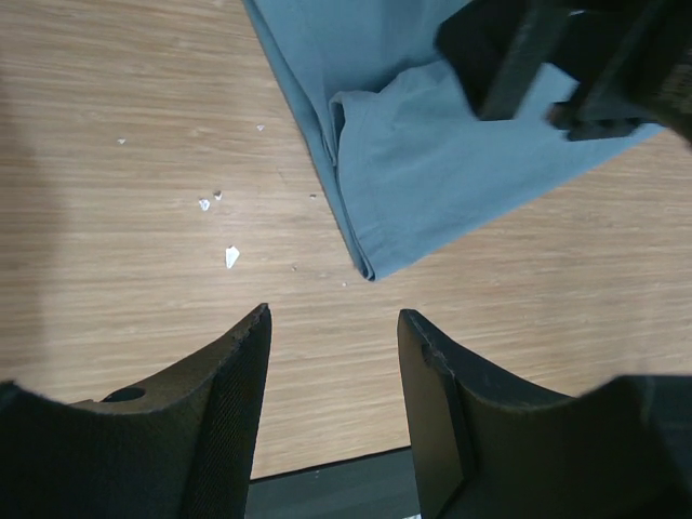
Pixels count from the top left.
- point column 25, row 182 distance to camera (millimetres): 237
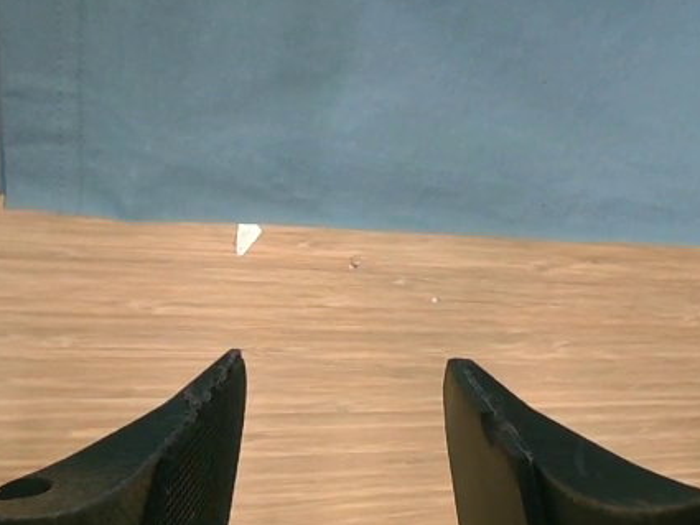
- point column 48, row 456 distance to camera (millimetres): 288
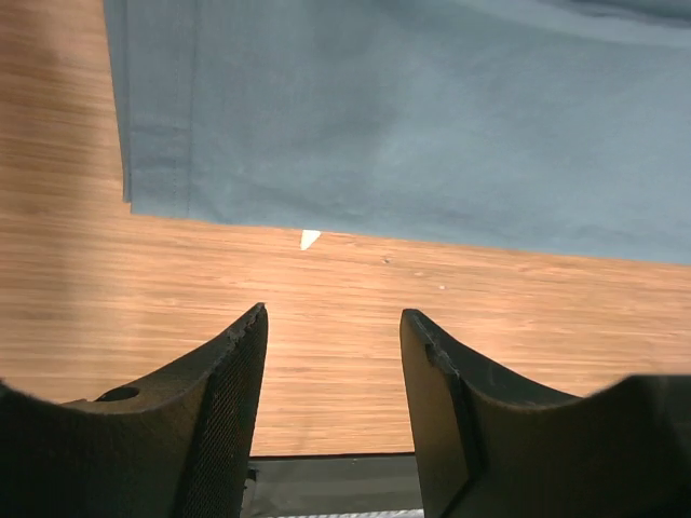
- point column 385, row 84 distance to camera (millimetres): 180
